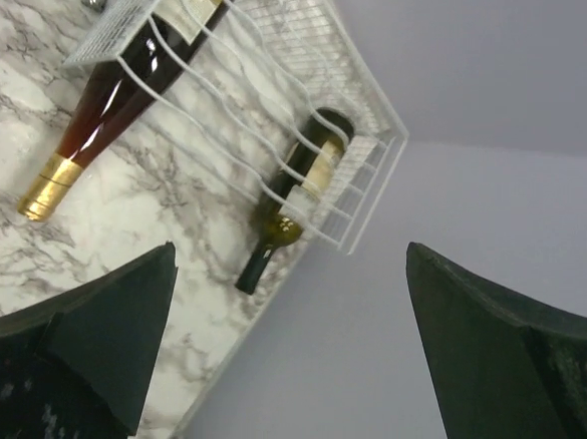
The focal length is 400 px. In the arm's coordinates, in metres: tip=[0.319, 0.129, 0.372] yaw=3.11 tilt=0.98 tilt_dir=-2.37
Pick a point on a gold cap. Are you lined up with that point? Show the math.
Gold cap: pixel (48, 188)
Going straight down, the gripper lands at: (60, 174)
Offset right in the image: about -0.011 m
Offset up in the image: about -0.012 m
Image right, in the arm's axes = (cos(yaw), sin(yaw)) = (cos(3.11), sin(3.11)) = (-1.000, 0.032)
Image up, in the arm's axes = (-sin(yaw), cos(yaw)) = (-0.032, -1.000)
Move = offset right * image right + offset up * image up = -0.011 * (-1.000, 0.032) + (-0.012) * (-0.032, -1.000) = (0.011, 0.012) m
Goal = tip + move = (0.319, 0.129) + (0.011, 0.012) = (0.330, 0.141) m
Distance to move = sqrt(0.011^2 + 0.012^2) = 0.016 m
Lined up (within 0.02 m)? 0.016 < 0.02, so yes
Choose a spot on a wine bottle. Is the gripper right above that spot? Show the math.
Wine bottle: pixel (113, 100)
Going straight down, the gripper lands at: (60, 174)
Offset right in the image: about 0.051 m
Offset up in the image: about 0.066 m
Image right, in the arm's axes = (cos(yaw), sin(yaw)) = (cos(3.11), sin(3.11)) = (-1.000, 0.032)
Image up, in the arm's axes = (-sin(yaw), cos(yaw)) = (-0.032, -1.000)
Move = offset right * image right + offset up * image up = 0.051 * (-1.000, 0.032) + 0.066 * (-0.032, -1.000) = (-0.053, -0.064) m
Goal = tip + move = (0.319, 0.129) + (-0.053, -0.064) = (0.266, 0.065) m
Distance to move = sqrt((-0.053)^2 + (-0.064)^2) = 0.083 m
Lined up (within 0.02 m)? 0.083 >= 0.02, so no
